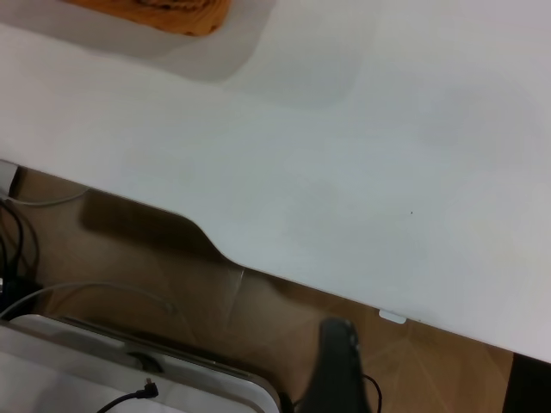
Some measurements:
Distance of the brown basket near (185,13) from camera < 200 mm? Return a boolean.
false
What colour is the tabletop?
White
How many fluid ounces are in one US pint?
16 US fluid ounces
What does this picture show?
A view down onto a mostly empty white tabletop with part of a brown woven object at the top, and a brown floor with some cables and a pale container below.
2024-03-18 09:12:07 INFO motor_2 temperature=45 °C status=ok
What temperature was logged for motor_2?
45 °C
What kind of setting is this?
It is an indoor space with a table standing over a brown floor.
